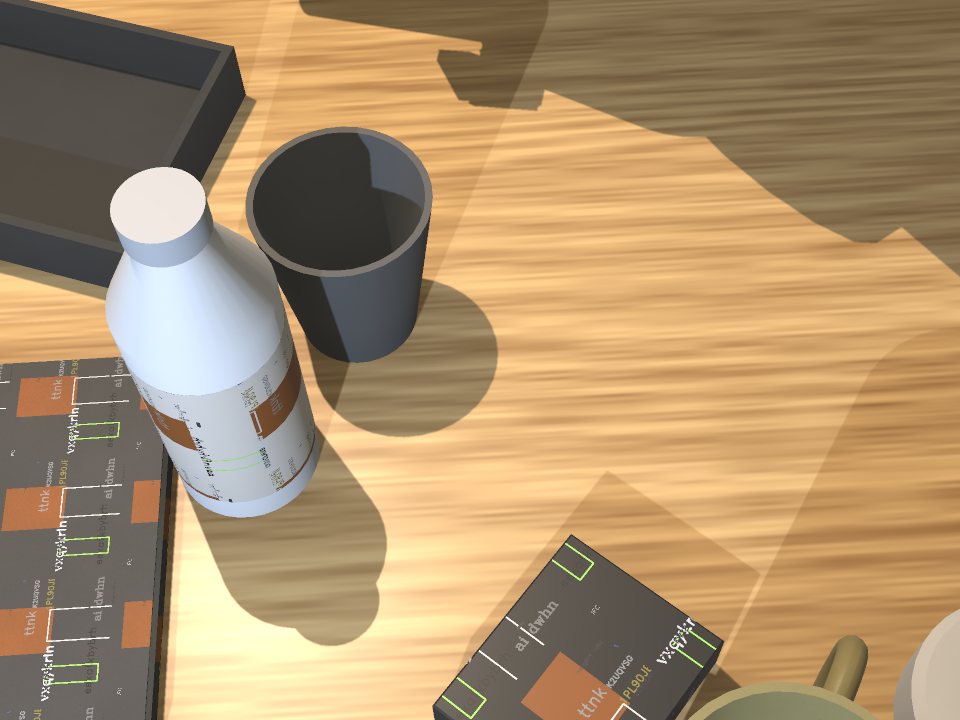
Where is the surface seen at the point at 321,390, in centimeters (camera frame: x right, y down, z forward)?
(-6.9, 1.3, 59.5)

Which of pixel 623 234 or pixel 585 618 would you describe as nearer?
pixel 585 618

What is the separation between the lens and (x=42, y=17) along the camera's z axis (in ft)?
2.200

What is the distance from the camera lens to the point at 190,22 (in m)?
0.707

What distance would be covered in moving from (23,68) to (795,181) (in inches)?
15.17

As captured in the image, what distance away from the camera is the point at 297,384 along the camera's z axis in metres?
0.522

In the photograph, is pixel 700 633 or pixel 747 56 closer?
pixel 700 633

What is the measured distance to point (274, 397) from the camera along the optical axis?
1.647ft

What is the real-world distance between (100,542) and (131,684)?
60mm

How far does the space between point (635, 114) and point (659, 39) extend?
0.051m

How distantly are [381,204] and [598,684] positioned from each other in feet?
0.728

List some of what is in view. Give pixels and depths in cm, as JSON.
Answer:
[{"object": "bottle", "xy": [209, 348], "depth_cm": 45.8}]

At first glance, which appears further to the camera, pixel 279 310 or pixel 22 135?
pixel 22 135

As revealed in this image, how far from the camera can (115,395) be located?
0.574 meters

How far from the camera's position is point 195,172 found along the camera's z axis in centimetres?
64.5

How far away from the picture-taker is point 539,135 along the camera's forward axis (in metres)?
0.664

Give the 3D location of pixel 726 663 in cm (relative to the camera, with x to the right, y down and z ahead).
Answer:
(9.5, 11.7, 52.9)

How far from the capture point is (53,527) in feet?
1.784
